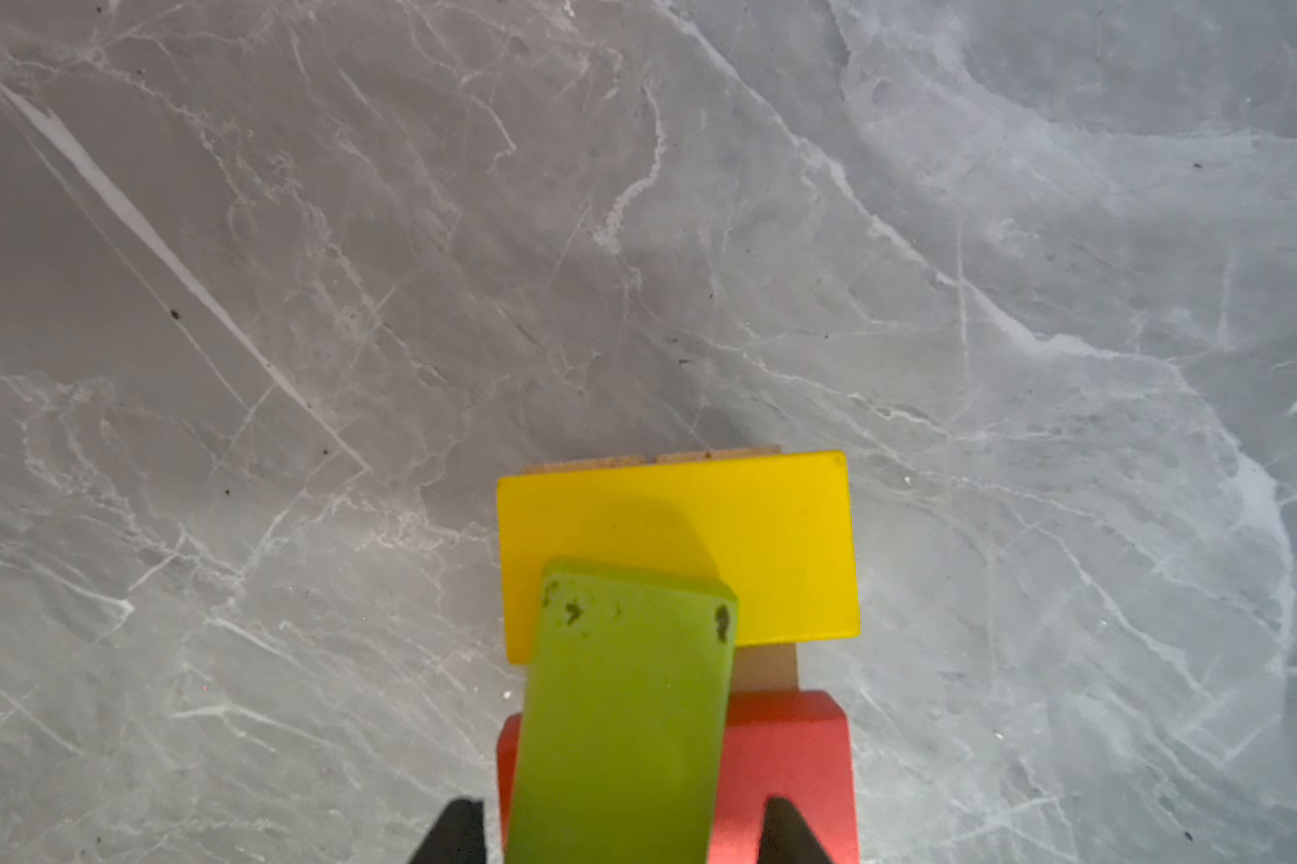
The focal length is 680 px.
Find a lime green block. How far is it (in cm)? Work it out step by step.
Pixel: (627, 687)
Endpoints: (514, 783), (712, 808)
Apparent size = √((712 − 514)² + (808 − 783)²) = 200 px
True size ≈ 2.8 cm
Distance from the camera = focal length × true size ÷ apparent size = 680 × 2.8 ÷ 200 = 9.5 cm
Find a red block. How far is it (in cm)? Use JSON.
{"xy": [788, 742], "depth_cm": 11.4}
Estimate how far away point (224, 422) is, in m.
0.176
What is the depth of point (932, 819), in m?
0.173
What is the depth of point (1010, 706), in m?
0.174
